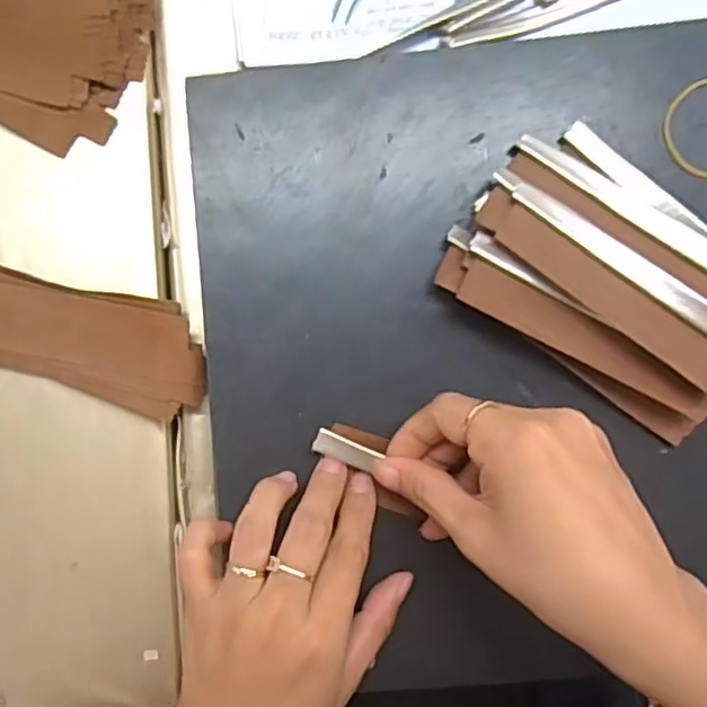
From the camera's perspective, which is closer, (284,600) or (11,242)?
(284,600)

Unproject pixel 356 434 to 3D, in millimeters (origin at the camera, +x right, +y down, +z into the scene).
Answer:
(1, 39, 317)

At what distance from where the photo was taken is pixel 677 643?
244 mm

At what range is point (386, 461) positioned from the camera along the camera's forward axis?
0.30 meters

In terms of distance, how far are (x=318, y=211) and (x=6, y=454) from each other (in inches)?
8.01

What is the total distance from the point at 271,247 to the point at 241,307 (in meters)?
0.03

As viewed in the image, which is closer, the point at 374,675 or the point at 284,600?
the point at 284,600

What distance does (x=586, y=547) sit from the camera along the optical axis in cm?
24.9

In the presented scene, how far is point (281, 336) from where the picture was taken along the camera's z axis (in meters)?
0.32

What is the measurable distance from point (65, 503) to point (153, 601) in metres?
0.07

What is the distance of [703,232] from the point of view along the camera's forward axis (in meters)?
0.33

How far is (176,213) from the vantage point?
348mm

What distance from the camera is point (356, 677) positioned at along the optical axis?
294mm

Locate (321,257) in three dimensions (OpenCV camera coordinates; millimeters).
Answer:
(-16, -45, 325)

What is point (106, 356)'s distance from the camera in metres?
0.32

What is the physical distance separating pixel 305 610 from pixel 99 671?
13.8cm

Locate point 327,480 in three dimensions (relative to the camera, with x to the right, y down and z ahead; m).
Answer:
(-0.012, 0.058, 0.302)

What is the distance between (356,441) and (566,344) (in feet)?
0.34

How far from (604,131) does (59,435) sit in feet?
0.99

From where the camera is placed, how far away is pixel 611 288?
0.31 meters
